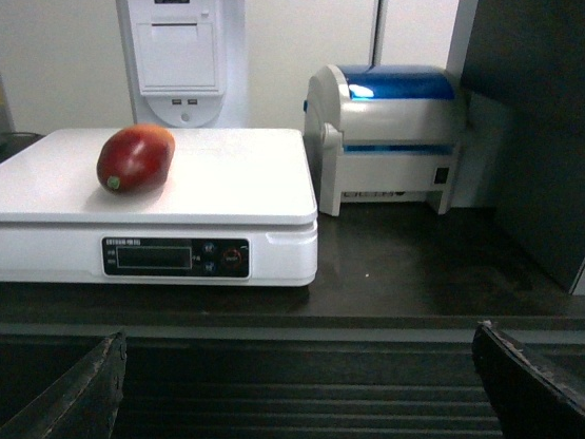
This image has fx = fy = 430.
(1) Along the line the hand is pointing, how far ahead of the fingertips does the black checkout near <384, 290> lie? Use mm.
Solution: Around 269 millimeters.
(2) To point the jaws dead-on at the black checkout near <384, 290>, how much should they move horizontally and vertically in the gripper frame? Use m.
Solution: Right by 0.116 meters, down by 0.178 meters.
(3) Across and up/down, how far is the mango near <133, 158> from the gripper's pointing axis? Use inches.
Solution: Left by 4.7 inches, down by 1.8 inches.
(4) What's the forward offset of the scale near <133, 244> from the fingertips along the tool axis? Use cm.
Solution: Around 25.1 centimeters.
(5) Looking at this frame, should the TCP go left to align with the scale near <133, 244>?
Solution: Yes.
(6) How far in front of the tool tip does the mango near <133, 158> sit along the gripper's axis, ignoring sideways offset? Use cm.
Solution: Around 27.8 centimeters.
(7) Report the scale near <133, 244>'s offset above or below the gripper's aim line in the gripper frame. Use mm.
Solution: Down by 116 millimeters.
